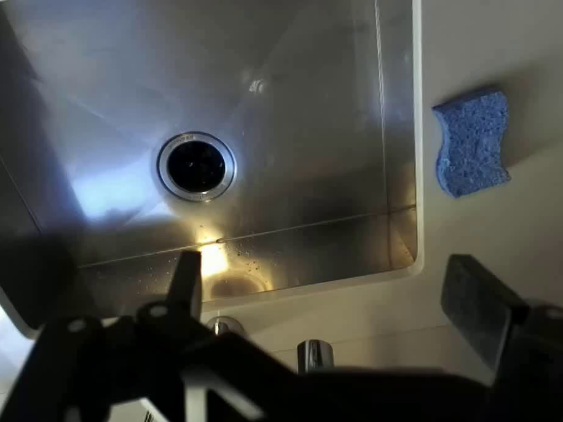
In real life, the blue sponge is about 111 millimeters long.
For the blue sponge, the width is 62 millimeters.
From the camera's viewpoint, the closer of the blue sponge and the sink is the blue sponge.
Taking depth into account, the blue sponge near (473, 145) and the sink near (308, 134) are 246 millimeters apart.
